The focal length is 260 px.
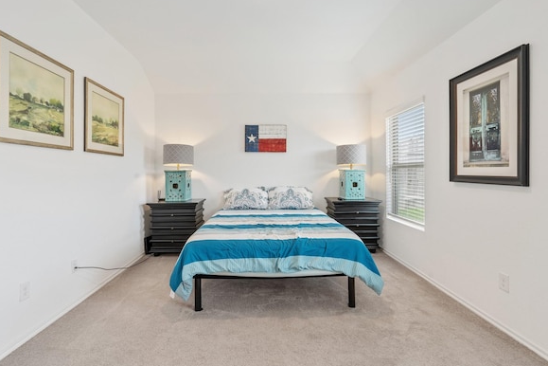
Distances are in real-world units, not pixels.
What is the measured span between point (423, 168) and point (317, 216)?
133cm

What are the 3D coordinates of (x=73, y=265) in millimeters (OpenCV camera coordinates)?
(-1798, 732, 2259)

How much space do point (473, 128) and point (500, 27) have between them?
0.75 metres

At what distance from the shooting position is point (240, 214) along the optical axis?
3311 mm

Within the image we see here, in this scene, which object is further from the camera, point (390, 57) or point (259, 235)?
point (390, 57)

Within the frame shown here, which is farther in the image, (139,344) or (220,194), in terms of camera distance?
(220,194)

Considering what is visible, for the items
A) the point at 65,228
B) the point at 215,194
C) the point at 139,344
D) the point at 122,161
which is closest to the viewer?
the point at 139,344

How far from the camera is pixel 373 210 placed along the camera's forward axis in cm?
374

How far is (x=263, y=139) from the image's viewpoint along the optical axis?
13.8ft

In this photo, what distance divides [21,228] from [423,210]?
147 inches

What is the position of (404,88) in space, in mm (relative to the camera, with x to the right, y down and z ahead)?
(1645, -1191, 3273)

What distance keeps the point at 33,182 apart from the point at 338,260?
8.05ft

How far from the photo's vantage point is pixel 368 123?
4.29 meters

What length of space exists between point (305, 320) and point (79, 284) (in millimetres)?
2059

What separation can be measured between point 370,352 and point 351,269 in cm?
60

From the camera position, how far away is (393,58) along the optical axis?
3.17 meters

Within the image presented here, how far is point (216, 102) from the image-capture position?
421 cm

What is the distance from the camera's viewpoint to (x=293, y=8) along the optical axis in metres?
2.52

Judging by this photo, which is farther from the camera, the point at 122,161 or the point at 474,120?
the point at 122,161

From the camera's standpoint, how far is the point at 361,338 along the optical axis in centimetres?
184

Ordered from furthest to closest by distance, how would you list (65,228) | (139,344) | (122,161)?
(122,161) > (65,228) > (139,344)

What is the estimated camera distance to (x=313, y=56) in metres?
3.52

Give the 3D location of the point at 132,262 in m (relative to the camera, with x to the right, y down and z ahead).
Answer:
(-1.85, 1.03, 3.33)
